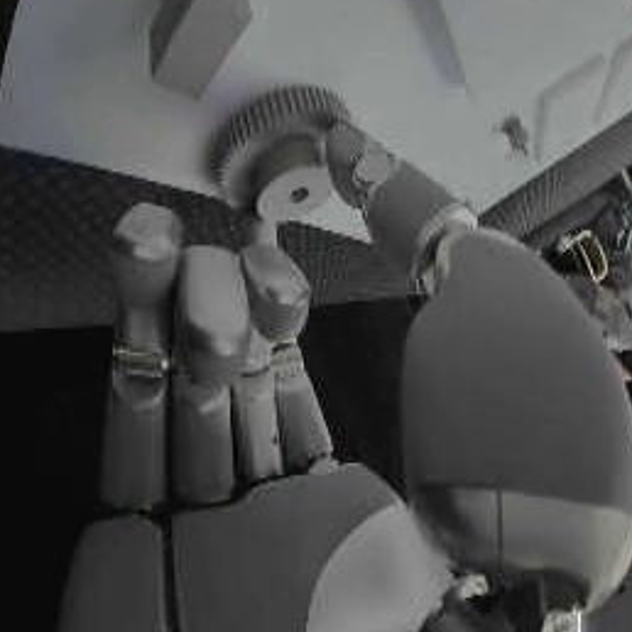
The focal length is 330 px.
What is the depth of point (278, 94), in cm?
10.9
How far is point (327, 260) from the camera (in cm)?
29.6
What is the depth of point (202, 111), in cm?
10.4
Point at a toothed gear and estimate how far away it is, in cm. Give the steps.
Location: (280, 113)
Edge pixels: (218, 183), (324, 88)
Apparent span = √((324 − 218)² + (183 − 88)²) = 142 px
True span ≈ 4.9 cm
Distance = focal length × true span ÷ apparent span = 330 × 4.9 ÷ 142 = 11.4 cm
